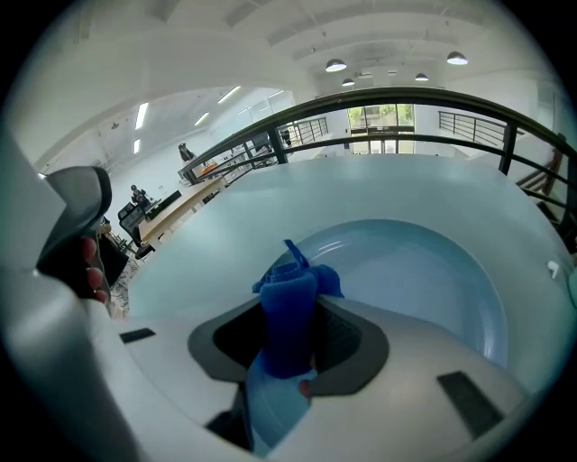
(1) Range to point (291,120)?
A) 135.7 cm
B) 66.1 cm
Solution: B
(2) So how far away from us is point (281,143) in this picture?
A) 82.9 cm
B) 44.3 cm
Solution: A
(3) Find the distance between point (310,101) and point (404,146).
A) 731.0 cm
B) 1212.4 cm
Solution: A
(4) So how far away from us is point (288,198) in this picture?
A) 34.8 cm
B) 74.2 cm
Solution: A
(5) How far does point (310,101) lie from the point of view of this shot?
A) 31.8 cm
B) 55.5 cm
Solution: B
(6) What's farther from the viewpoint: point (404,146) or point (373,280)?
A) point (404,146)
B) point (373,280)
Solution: A
